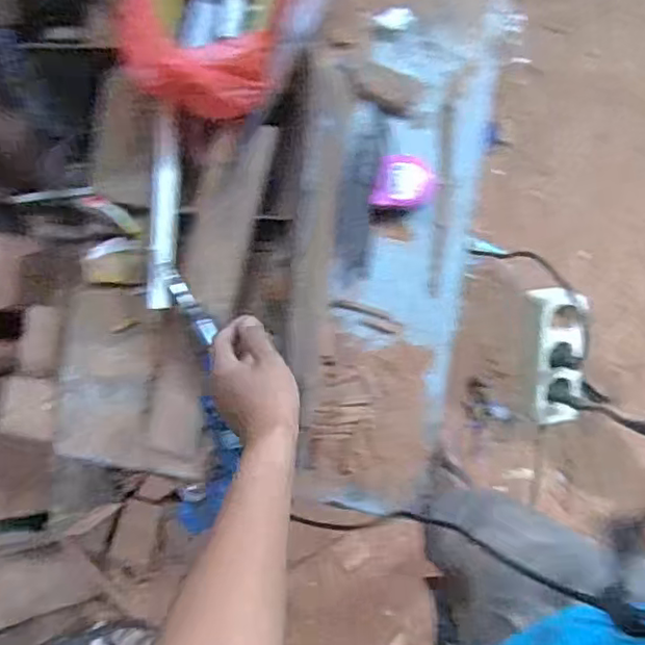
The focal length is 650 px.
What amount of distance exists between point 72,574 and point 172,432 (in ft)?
1.971

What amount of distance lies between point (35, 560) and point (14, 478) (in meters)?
0.187

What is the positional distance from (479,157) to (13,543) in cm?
101.6

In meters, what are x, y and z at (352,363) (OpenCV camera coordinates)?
(0.038, 0.052, 0.829)

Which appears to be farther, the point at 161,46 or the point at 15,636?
the point at 15,636

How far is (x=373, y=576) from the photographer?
1293 millimetres

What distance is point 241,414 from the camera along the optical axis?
574 mm

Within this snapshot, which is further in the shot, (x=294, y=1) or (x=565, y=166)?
(x=565, y=166)

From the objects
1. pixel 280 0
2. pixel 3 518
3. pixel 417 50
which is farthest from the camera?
pixel 3 518

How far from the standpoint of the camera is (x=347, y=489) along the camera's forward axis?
82.1 cm

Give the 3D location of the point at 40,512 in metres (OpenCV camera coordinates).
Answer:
(-0.510, 0.343, 1.179)

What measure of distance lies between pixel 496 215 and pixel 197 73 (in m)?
0.794

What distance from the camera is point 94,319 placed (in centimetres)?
86.5

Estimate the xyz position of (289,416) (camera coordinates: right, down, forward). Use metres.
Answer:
(-0.029, 0.083, 0.574)

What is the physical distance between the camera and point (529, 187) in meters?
1.302

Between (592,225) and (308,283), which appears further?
(592,225)

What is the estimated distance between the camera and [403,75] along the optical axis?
0.817 m

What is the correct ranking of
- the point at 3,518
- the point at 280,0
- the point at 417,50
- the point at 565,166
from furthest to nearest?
1. the point at 565,166
2. the point at 3,518
3. the point at 417,50
4. the point at 280,0

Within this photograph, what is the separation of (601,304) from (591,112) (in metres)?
0.380

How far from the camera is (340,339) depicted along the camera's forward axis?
2.731ft

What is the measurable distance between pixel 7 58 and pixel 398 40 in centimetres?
73.0

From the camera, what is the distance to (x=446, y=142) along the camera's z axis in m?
0.813

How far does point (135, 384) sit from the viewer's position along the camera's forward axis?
2.859 ft
